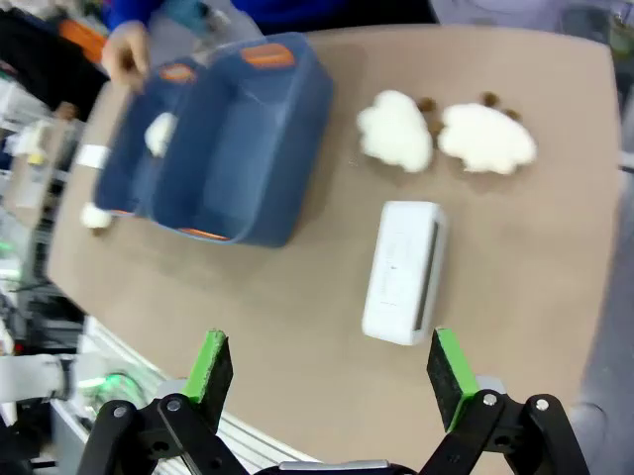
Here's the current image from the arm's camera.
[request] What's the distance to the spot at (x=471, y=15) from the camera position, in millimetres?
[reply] Around 1073 millimetres.
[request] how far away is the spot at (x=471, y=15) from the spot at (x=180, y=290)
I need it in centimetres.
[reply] Around 134.0 centimetres.
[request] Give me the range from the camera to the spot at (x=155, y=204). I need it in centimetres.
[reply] Around 47.0 centimetres.
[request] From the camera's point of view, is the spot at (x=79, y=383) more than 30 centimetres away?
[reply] Yes.
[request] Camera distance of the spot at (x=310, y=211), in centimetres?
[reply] Around 45.4 centimetres.
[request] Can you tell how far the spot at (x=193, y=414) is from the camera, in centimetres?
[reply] Around 8.7 centimetres.
